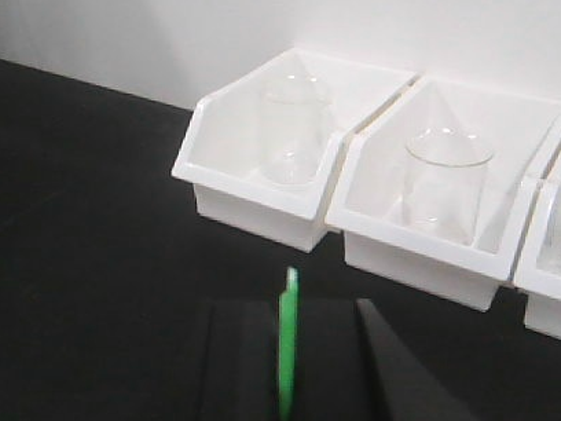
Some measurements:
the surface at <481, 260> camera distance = 20.7 inches
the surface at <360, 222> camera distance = 22.3 inches
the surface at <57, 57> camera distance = 39.3 inches
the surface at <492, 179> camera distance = 25.9 inches
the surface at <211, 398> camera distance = 3.5 inches
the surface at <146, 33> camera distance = 35.2 inches
